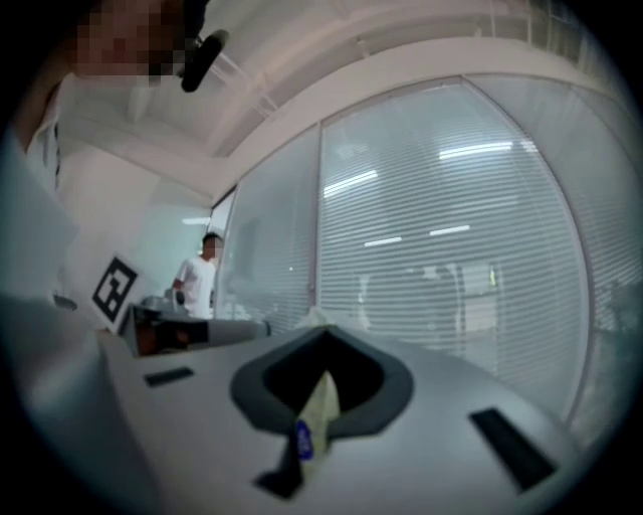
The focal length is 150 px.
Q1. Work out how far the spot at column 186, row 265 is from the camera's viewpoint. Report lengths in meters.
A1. The camera is 1.08m from the spot at column 186, row 265.

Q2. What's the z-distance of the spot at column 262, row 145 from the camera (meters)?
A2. Roughly 1.41m from the viewpoint.

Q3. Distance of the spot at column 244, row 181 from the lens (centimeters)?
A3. I'd estimate 139cm.

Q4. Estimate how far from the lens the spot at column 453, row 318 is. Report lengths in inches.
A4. It's 14in away.

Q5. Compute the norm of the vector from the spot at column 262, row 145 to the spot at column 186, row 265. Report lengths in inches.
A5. Looks like 57in.

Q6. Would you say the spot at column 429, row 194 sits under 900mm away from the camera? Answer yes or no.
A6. Yes

